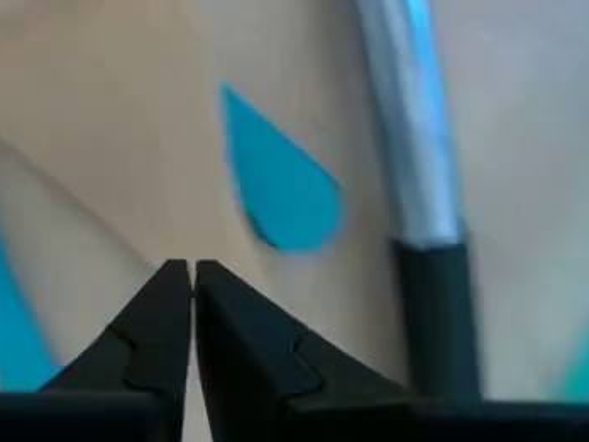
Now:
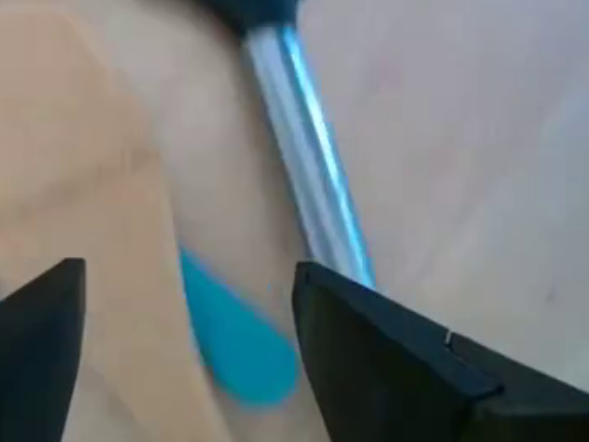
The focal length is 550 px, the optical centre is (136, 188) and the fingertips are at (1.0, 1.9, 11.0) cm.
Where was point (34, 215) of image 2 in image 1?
[17, 31]
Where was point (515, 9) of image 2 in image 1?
out of view
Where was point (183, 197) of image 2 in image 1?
out of view
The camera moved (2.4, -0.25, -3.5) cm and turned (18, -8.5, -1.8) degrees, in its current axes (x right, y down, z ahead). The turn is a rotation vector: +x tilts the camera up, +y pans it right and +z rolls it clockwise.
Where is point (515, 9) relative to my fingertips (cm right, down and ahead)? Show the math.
In image 1: out of view, so can't triangulate
Depth by eye ≈ 17.6 cm
Right of the camera ≈ 12.3 cm
Down from the camera ≈ -5.8 cm
From the fingertips = (right, down, depth) - fingertips = (12.3, -5.8, 17.6) - (1.0, 1.9, 11.0) = (11.3, -7.7, 6.6) cm
Between the fingers? no
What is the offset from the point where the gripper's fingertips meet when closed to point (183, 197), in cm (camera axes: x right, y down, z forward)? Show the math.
In image 1: out of view, so can't triangulate
Depth by eye ≈ 16.2 cm
Right of the camera = (x - centre x) * depth / focal length = (183 - 136) * 16.2 / 550 = 1.4 cm
Down from the camera = (y - centre y) * depth / focal length = (197 - 188) * 16.2 / 550 = 0.3 cm
From the fingertips = (right, down, depth) - fingertips = (1.4, 0.3, 16.2) - (1.0, 1.9, 11.0) = (0.4, -1.6, 5.2) cm
Between the fingers? no
